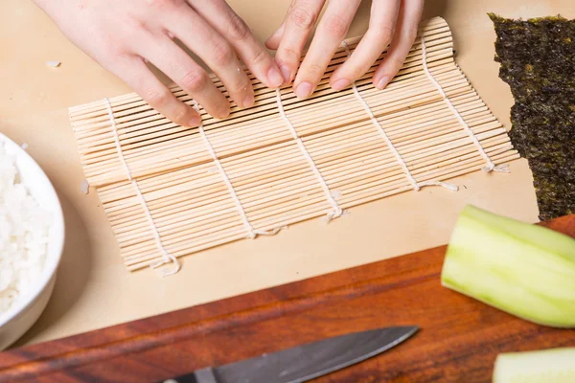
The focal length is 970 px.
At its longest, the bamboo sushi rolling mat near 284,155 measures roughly 240 mm.
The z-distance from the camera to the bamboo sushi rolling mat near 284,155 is 579 mm.
